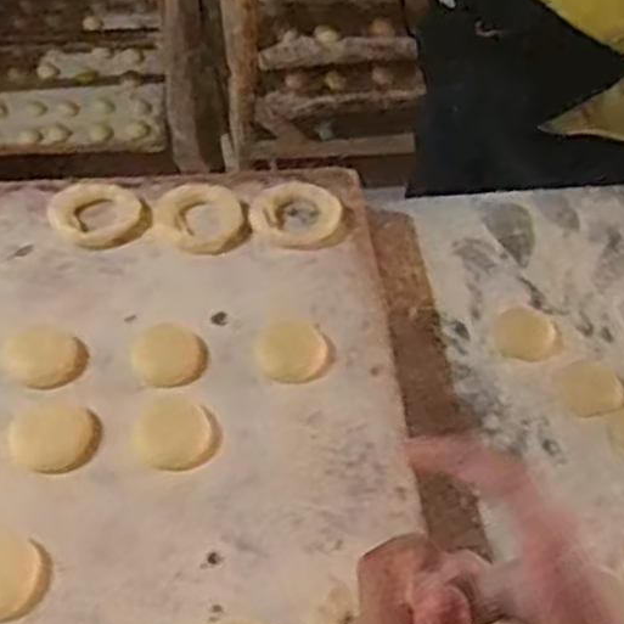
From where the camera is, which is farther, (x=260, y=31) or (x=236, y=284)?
(x=260, y=31)

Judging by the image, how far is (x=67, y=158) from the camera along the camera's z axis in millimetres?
1807

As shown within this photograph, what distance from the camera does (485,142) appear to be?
112.0cm

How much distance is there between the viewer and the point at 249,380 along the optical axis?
24.15 inches

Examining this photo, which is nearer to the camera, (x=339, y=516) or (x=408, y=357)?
(x=339, y=516)

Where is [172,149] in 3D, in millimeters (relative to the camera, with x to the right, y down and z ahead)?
(-281, -328, 1827)

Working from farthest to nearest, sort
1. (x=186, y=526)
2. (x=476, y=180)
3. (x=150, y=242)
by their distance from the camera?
(x=476, y=180) > (x=150, y=242) > (x=186, y=526)

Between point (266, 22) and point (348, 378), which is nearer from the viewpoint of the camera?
point (348, 378)

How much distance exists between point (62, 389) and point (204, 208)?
0.594ft

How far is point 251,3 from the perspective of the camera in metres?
1.580

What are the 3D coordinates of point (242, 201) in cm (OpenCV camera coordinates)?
(-5.4, -8.6, 70.0)

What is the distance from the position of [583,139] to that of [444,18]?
21.4cm

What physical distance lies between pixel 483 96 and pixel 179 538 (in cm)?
72.3

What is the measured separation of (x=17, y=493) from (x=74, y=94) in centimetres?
145.3

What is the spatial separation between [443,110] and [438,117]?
0.020 metres

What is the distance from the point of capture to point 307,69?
1.742 m

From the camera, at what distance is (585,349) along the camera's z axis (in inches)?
28.06

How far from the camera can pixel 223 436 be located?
0.588 m

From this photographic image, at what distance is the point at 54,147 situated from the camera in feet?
5.877

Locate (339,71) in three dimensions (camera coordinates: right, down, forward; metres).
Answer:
(0.054, -0.462, 1.737)

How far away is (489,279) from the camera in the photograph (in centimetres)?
75.9

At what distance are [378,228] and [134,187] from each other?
0.207m

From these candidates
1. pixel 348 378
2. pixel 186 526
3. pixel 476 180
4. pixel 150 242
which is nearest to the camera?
pixel 186 526
